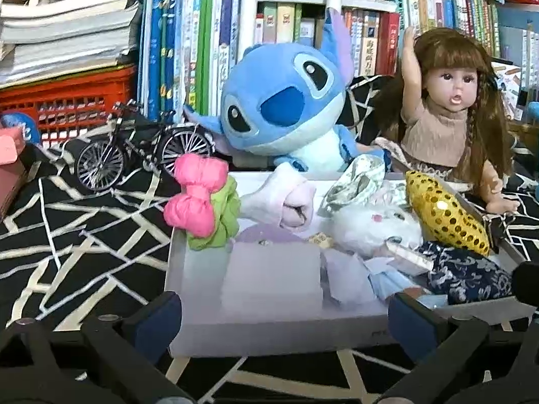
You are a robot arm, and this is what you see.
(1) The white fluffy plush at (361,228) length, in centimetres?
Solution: 8 cm
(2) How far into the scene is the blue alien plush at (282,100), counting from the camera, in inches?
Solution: 15 in
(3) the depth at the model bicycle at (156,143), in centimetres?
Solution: 45 cm
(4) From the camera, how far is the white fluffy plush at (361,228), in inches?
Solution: 12 in
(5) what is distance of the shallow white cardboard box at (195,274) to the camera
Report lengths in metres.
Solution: 0.30 m
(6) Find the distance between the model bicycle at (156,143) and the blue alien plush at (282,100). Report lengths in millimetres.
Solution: 175 mm
